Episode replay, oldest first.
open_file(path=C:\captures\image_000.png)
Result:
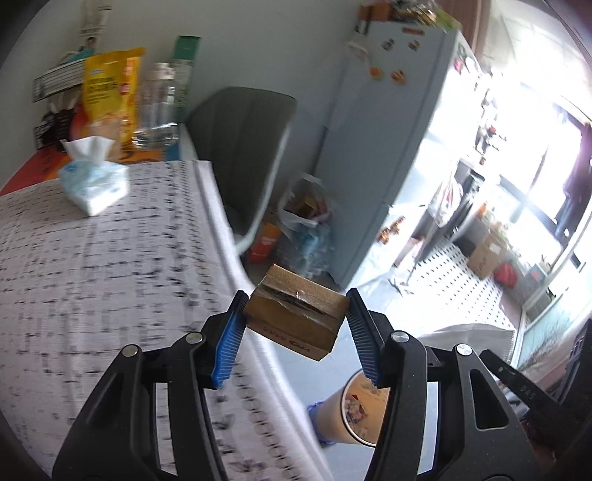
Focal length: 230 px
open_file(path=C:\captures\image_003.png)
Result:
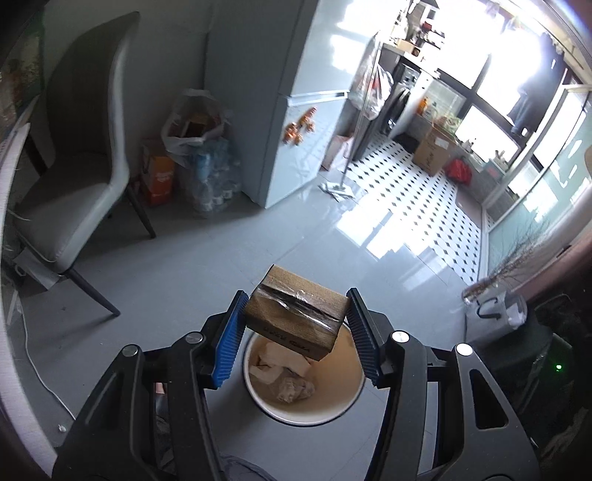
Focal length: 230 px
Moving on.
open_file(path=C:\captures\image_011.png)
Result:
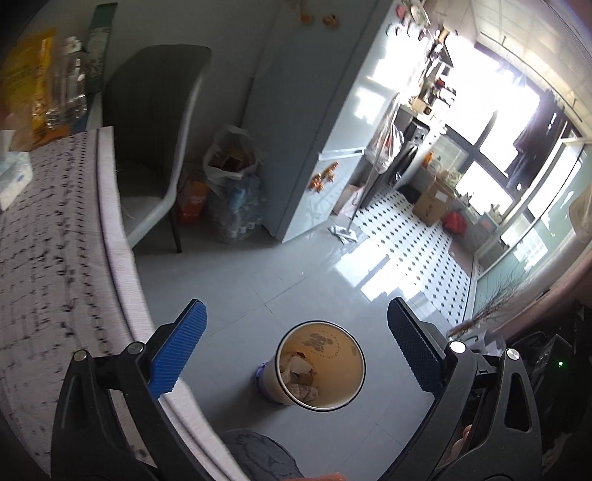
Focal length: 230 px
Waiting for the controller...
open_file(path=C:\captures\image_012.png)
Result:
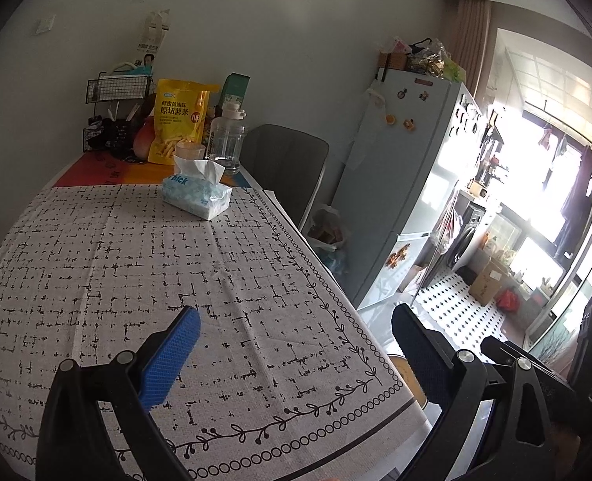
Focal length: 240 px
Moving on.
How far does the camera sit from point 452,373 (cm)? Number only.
6.2
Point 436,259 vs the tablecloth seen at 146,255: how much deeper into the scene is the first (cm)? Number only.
134.2
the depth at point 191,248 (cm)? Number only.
39.6
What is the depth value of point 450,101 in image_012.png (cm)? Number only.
81.8
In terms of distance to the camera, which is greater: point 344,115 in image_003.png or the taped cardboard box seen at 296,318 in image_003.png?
point 344,115 in image_003.png
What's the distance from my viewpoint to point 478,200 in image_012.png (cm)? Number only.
156.0
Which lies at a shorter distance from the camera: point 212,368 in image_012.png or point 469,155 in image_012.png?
point 212,368 in image_012.png
